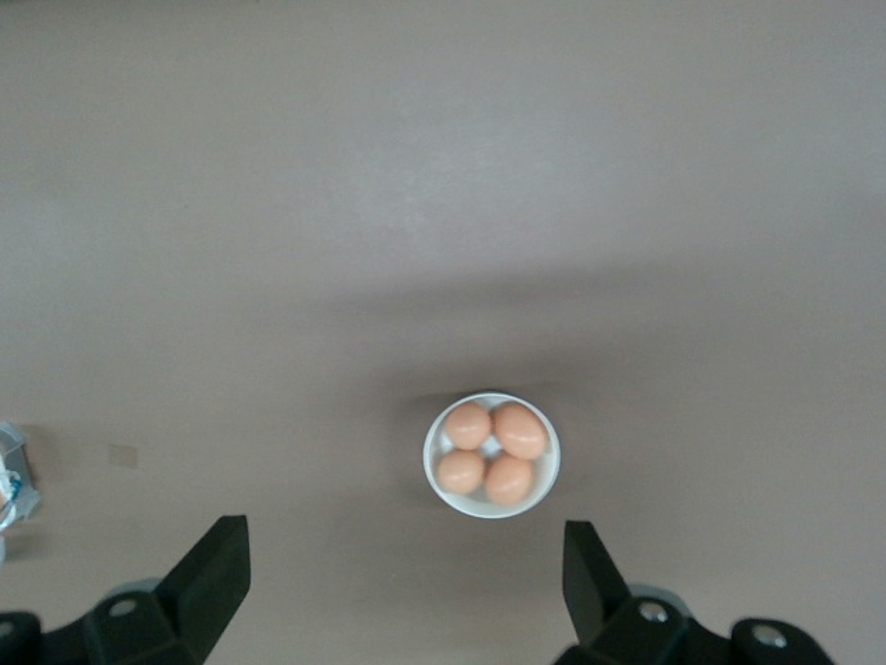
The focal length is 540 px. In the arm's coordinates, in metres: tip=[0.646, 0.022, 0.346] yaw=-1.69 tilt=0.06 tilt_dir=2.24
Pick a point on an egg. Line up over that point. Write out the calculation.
Egg: pixel (518, 428)
Going straight down, the gripper lands at: (447, 339)
Error right in the picture: about 0.063 m
Error up in the picture: about -0.074 m
Picture right, in the arm's axes = (cos(yaw), sin(yaw)) = (cos(-1.69), sin(-1.69)) = (-0.119, -0.993)
Picture up, in the arm's axes = (-sin(yaw), cos(yaw)) = (0.993, -0.119)
Move = error right * picture right + error up * picture up = 0.063 * (-0.119, -0.993) + (-0.074) * (0.993, -0.119) = (-0.081, -0.054) m
Target = tip + move = (0.646, 0.022) + (-0.081, -0.054) = (0.565, -0.032) m
Distance to move = sqrt((-0.081)^2 + (-0.054)^2) = 0.097 m
Lined up before moving (within 0.02 m)? 0.097 >= 0.02, so no
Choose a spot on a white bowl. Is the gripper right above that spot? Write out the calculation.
White bowl: pixel (472, 504)
Going straight down, the gripper lands at: (447, 339)
Error right in the picture: about 0.022 m
Error up in the picture: about -0.149 m
Picture right, in the arm's axes = (cos(yaw), sin(yaw)) = (cos(-1.69), sin(-1.69)) = (-0.119, -0.993)
Picture up, in the arm's axes = (-sin(yaw), cos(yaw)) = (0.993, -0.119)
Move = error right * picture right + error up * picture up = 0.022 * (-0.119, -0.993) + (-0.149) * (0.993, -0.119) = (-0.151, -0.004) m
Target = tip + move = (0.646, 0.022) + (-0.151, -0.004) = (0.495, 0.018) m
Distance to move = sqrt((-0.151)^2 + (-0.004)^2) = 0.151 m
Lined up (within 0.02 m)? 0.151 >= 0.02, so no
